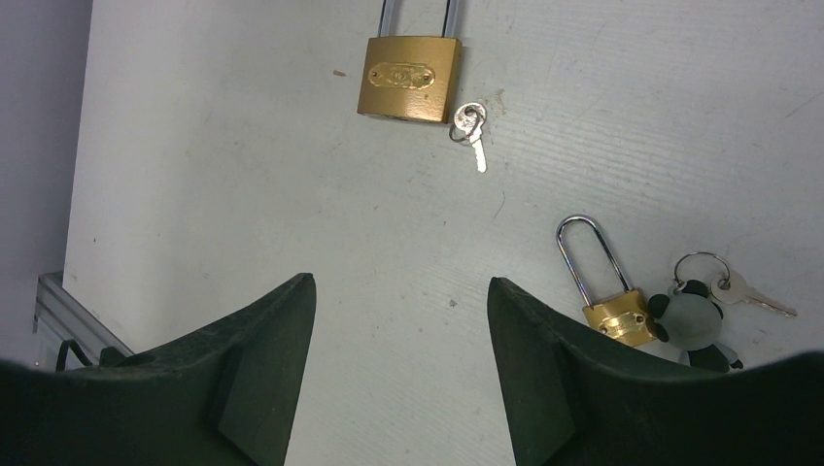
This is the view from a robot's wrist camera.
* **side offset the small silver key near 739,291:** 159 millimetres to the right
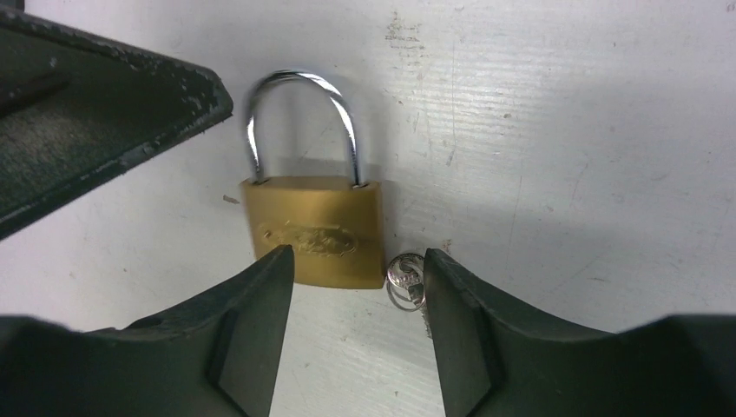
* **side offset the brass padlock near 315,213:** 19 millimetres to the left
